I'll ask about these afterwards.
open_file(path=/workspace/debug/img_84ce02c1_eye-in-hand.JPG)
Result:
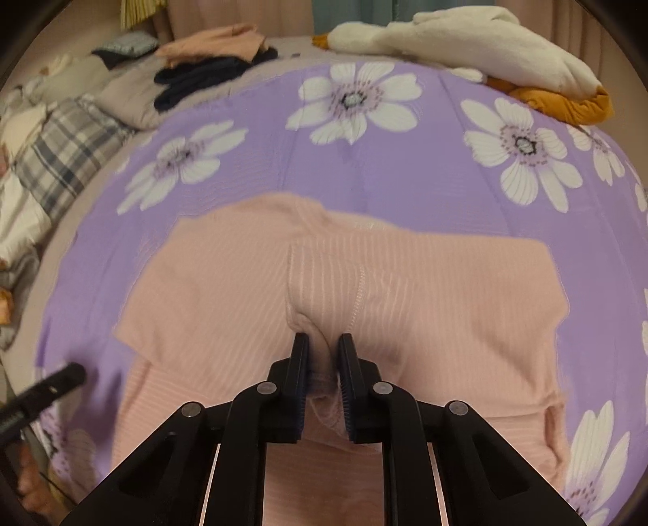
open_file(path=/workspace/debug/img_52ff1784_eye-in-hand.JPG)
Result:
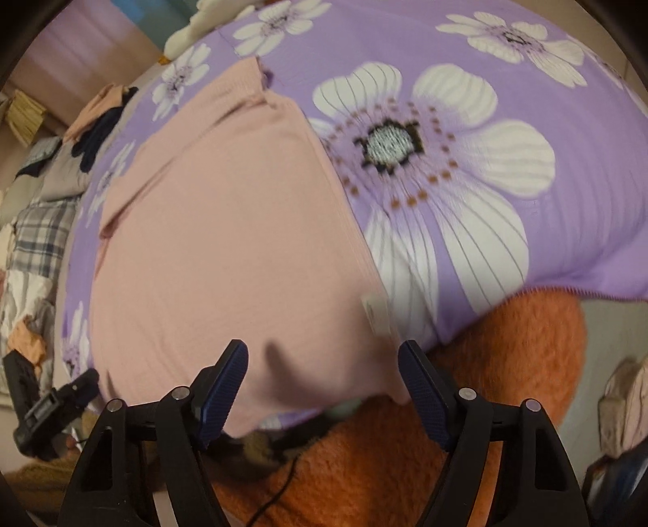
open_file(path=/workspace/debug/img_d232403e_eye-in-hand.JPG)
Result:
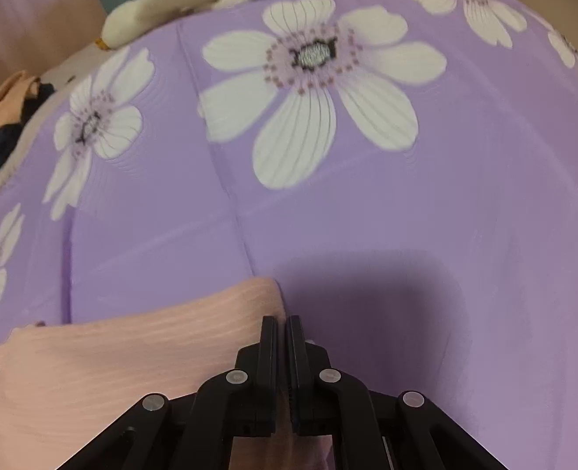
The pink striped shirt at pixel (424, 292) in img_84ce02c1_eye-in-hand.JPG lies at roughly 16.6 cm from the camera.
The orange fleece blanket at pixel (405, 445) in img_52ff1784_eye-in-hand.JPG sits 12.7 cm from the camera.
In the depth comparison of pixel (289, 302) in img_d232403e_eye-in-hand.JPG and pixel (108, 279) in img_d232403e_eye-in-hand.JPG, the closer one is pixel (289, 302) in img_d232403e_eye-in-hand.JPG.
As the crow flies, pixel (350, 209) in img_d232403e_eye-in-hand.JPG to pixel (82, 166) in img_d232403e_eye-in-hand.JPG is 30.2 cm.
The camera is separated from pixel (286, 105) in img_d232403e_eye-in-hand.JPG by 19.4 cm.
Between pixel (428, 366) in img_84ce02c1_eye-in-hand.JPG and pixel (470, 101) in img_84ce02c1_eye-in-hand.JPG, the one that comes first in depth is pixel (428, 366) in img_84ce02c1_eye-in-hand.JPG.
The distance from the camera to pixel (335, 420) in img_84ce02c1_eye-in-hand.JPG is 12.4 cm.
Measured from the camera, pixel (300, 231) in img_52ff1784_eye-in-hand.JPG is 14.4 cm away.
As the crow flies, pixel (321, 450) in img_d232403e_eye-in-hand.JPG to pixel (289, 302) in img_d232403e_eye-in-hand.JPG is 7.6 cm.
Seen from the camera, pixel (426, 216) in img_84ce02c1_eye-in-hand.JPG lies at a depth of 22.7 cm.
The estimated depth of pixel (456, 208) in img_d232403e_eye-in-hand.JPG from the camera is 13.1 cm.
